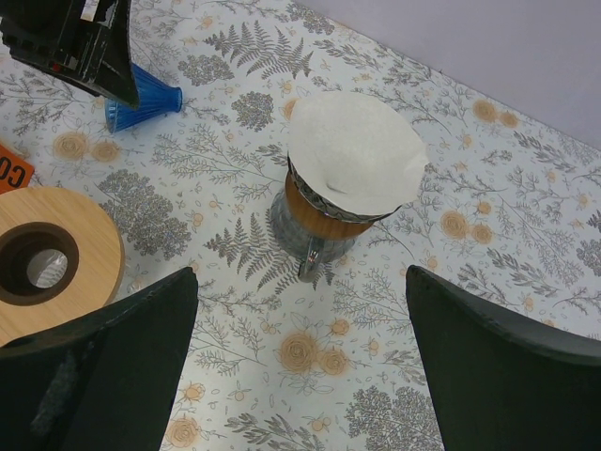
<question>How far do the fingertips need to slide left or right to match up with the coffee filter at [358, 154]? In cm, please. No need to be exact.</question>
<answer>Right 5cm.</answer>
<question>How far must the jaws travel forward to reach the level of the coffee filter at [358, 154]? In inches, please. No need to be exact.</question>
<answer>6in.</answer>
